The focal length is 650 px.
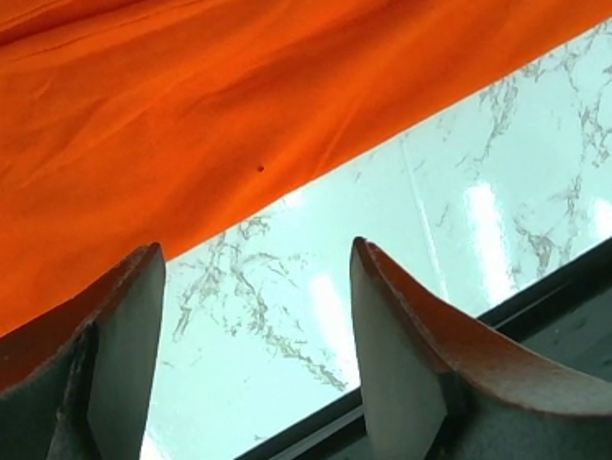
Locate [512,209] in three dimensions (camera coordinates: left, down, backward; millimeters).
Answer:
(-114, -12, -367)

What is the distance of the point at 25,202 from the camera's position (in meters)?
0.247

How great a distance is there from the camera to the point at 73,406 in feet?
0.259

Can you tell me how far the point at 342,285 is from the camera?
1.110 ft

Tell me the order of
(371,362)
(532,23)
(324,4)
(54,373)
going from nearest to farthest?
1. (54,373)
2. (371,362)
3. (324,4)
4. (532,23)

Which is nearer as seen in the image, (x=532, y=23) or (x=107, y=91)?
(x=107, y=91)

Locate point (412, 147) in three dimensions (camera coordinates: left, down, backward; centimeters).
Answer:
(-5.2, -4.1, -32.0)

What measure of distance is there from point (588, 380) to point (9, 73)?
215 mm

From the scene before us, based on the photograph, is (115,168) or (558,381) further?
(115,168)

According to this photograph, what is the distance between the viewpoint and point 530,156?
35.6 cm

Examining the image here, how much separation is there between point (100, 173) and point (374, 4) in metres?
0.136

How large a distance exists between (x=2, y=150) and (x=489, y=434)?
0.223 m

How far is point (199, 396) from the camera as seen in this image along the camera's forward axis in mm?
329

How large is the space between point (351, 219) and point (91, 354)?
24.4 centimetres

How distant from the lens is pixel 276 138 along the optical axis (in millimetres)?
275

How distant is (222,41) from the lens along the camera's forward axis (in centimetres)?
25.1

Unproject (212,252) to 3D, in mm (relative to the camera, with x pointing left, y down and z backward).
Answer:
(44, 10, -298)

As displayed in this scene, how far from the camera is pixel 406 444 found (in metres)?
0.097

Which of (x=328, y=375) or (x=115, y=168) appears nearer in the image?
(x=115, y=168)

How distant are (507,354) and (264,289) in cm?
23.5

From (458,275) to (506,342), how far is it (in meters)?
0.282

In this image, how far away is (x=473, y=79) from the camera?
310 millimetres

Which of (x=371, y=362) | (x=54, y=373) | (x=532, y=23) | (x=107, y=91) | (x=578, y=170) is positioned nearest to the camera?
(x=54, y=373)
